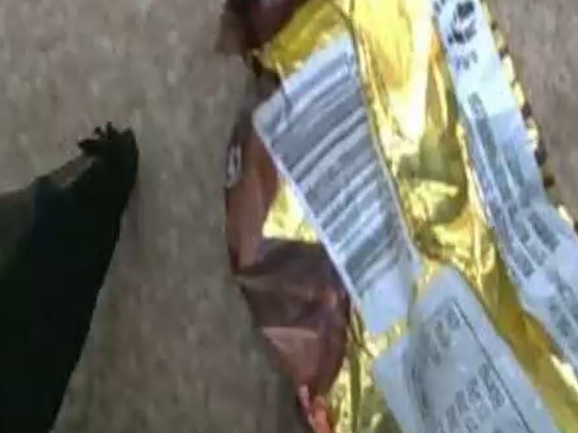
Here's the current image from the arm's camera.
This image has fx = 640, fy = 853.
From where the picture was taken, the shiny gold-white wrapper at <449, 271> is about 0.132 m away.
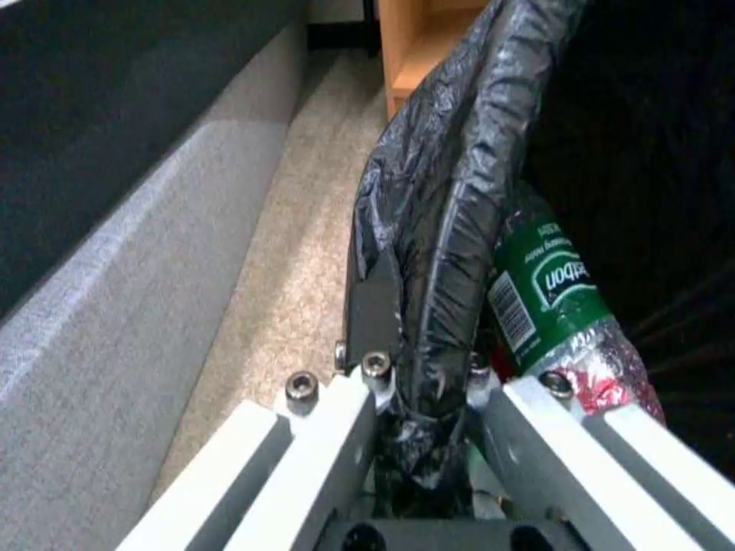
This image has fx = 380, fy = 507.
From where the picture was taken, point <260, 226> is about 0.577 m away.
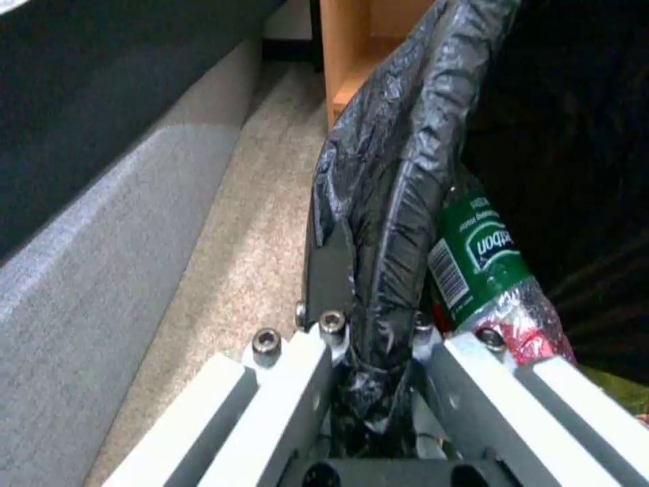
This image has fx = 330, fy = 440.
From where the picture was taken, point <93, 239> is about 0.317 m away.
